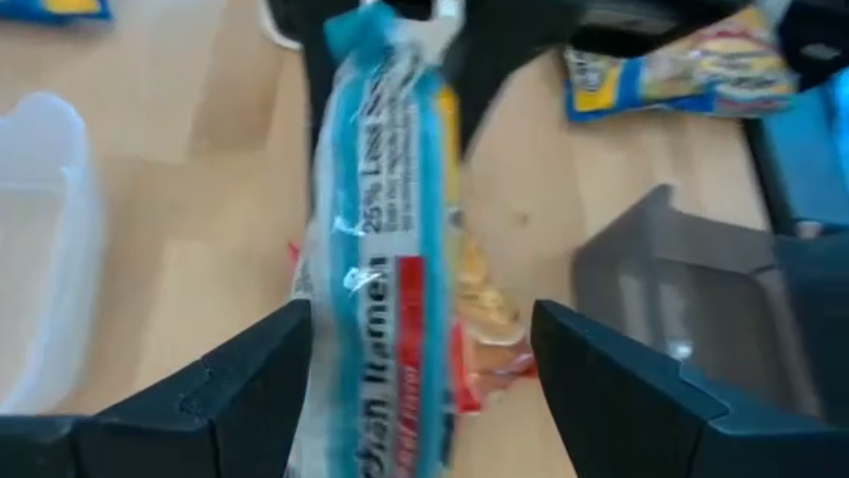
Suppose a hand presses on the camera-view right side of the blue-banded noodle packet near (718, 73) and shoves it sideways; will the blue-banded noodle packet near (718, 73) go away from the gripper or toward the gripper?
Toward the gripper
After rotating the frame by 180°, which direction from the Beef Flavor packet near (381, 238), right or left, would you look to find the blue-banded noodle packet near (718, 73)?
Left
